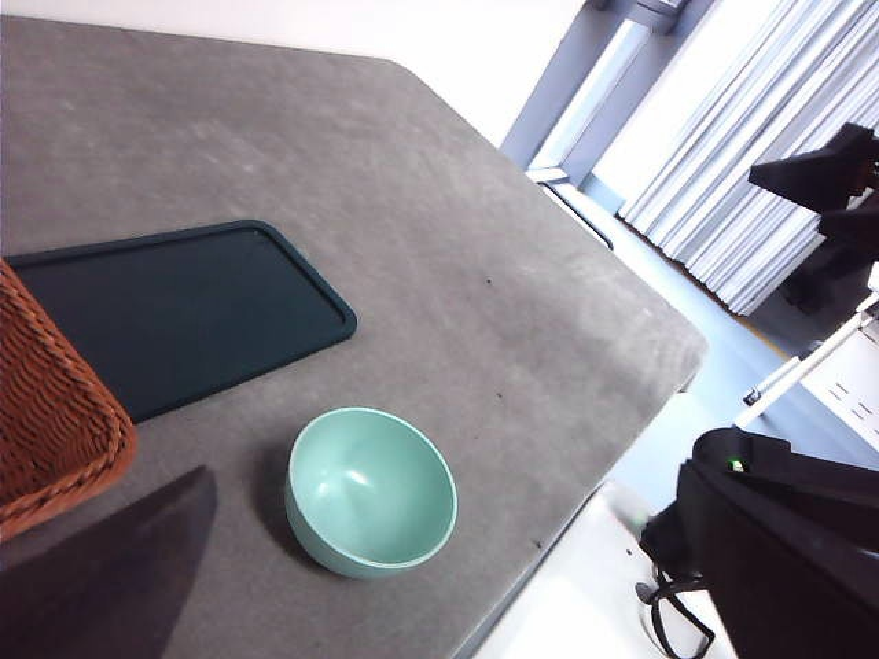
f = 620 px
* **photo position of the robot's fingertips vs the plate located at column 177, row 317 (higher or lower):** lower
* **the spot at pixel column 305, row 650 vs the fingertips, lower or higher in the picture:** lower
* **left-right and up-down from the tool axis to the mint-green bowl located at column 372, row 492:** left by 5.8 centimetres / down by 20.5 centimetres
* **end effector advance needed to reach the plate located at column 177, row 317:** 36.2 centimetres
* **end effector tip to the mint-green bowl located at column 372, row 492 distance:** 35.8 centimetres
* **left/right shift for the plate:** left by 21.6 centimetres
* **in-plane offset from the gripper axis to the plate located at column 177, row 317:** left by 21.6 centimetres / down by 9.4 centimetres
